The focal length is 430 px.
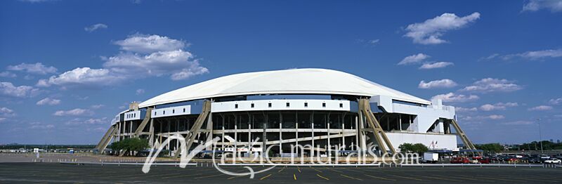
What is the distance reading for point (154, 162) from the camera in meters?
52.8

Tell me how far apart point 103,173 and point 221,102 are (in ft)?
136

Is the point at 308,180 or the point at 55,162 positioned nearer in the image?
the point at 308,180

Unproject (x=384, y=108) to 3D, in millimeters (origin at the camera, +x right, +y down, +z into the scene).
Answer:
(17450, 2780, 71625)

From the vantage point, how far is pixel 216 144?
240 feet

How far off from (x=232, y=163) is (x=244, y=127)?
26.1m

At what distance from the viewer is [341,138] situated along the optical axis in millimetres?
74375

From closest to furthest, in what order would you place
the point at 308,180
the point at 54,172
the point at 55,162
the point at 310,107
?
the point at 308,180 < the point at 54,172 < the point at 55,162 < the point at 310,107

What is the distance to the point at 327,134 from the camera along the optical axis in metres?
70.9

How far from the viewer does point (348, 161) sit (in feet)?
184

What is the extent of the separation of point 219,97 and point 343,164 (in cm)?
3325

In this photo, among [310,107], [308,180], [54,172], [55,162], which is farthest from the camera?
[310,107]

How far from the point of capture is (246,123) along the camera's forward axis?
2997 inches

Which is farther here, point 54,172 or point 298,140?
point 298,140

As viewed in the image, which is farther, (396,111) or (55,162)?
(396,111)

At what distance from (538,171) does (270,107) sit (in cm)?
4098

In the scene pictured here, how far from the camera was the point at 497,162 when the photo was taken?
5869 centimetres

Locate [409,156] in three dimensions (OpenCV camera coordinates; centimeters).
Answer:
(2023, 1014, 6712)

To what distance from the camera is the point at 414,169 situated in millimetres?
37375

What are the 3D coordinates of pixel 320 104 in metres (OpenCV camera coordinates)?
(6.43, 1.99, 68.88)

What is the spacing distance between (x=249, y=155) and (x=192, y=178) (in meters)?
41.1

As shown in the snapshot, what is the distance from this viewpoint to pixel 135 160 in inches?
2438

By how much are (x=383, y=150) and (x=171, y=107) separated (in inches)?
1504
